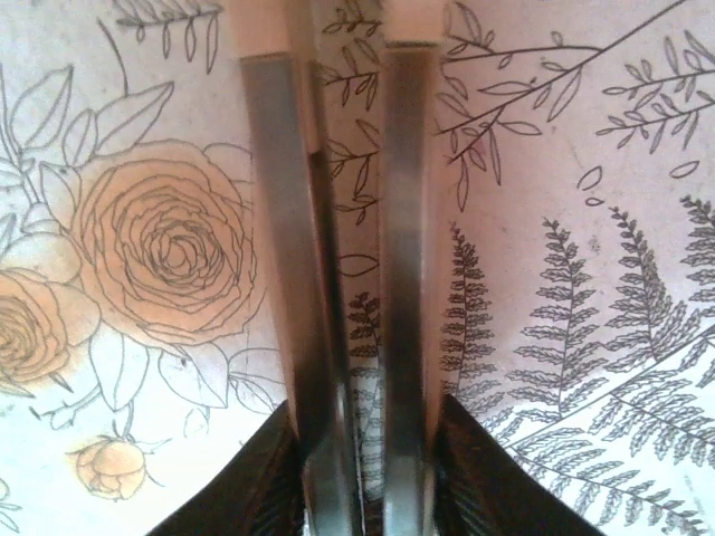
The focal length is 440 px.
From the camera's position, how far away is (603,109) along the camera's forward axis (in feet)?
0.245

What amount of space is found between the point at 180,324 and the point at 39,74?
5.1 cm

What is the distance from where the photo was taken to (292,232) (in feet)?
0.252

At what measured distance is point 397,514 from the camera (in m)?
0.092

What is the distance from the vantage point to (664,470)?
0.326 feet

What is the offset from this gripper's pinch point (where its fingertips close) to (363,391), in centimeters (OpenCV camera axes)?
(-0.1, -0.6, -0.2)

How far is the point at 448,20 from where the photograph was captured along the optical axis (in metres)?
0.071

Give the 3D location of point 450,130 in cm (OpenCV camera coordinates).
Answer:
(1.6, -2.5, 7.6)

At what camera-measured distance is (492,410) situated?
9.5 cm

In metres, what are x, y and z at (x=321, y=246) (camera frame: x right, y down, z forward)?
(-0.007, -0.005, 0.078)

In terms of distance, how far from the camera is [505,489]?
57 mm

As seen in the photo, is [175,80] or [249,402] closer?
[175,80]

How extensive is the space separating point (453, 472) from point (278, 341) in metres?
0.042

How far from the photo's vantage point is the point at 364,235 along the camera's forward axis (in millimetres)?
82

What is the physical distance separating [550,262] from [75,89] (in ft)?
0.301

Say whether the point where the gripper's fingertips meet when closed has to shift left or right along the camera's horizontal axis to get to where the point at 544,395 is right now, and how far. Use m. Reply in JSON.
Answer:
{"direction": "right", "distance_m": 0.038}

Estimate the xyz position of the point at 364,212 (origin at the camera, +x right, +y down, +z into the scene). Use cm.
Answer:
(0.1, -1.1, 8.1)

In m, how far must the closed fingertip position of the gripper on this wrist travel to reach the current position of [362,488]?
0.018

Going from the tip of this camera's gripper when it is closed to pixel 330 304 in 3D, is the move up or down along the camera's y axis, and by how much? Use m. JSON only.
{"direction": "up", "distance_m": 0.026}

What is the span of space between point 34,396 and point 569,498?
12.5 cm

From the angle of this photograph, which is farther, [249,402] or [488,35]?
[249,402]

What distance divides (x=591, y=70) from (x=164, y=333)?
0.094 meters

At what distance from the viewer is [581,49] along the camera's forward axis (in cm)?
7.2

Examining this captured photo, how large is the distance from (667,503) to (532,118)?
9.6 cm
